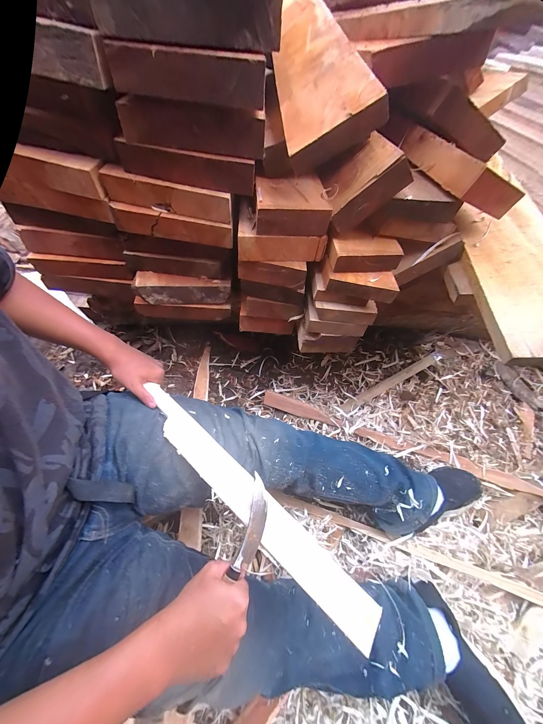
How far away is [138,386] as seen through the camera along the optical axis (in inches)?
17.29

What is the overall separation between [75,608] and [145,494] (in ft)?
0.445

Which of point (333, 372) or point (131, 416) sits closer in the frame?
point (131, 416)

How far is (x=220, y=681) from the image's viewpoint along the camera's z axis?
323 mm

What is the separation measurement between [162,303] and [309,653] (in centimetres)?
66.9

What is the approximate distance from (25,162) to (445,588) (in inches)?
45.71

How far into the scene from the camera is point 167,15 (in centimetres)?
27.5

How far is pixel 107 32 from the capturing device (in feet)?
0.912

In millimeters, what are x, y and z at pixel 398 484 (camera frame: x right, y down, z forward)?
(266, 257, 511)

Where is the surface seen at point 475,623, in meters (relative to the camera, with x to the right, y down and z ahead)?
(0.432, 0.553, 0.515)

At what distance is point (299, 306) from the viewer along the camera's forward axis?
51.7 centimetres

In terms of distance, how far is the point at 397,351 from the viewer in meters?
0.858

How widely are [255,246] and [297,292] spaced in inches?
4.56

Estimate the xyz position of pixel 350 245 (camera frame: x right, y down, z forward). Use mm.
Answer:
(136, -200, 420)

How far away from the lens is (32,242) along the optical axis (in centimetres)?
48.0

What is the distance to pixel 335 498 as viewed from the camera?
500 mm

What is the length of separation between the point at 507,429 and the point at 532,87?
100.2 centimetres

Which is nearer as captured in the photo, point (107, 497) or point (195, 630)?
point (195, 630)

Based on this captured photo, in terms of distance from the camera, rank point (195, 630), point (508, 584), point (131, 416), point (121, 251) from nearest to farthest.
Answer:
1. point (195, 630)
2. point (131, 416)
3. point (121, 251)
4. point (508, 584)

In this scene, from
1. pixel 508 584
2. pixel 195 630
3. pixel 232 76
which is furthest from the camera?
pixel 508 584

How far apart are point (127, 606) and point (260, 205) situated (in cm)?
59.8

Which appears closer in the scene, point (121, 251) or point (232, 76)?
point (232, 76)

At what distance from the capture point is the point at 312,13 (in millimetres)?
528
